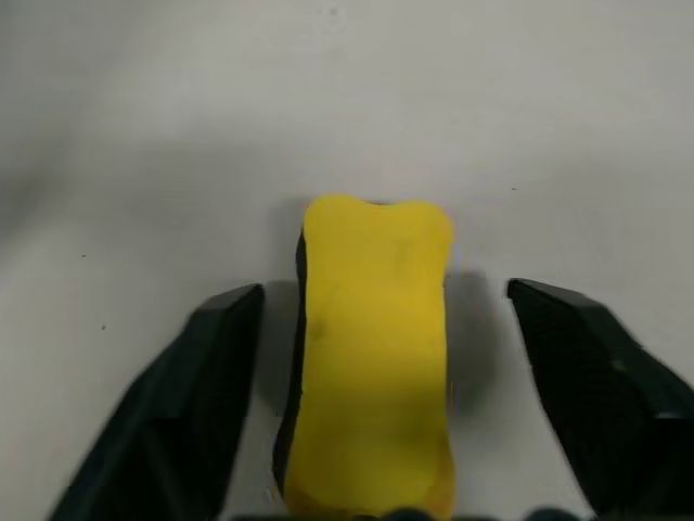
- camera to the point at (410, 224) distance pls
- approximately 10.1 centimetres
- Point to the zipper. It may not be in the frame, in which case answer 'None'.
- None
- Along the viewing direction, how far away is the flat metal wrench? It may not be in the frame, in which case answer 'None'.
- None
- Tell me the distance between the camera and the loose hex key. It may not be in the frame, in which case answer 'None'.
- None
- Between the point at (268, 206) and the point at (389, 312), what's the distance?
- approximately 4.8 centimetres
- How far away does the small yellow eraser block sit from the point where this was shot? It may not be in the frame, in which case answer 'None'.
- approximately 8.4 centimetres
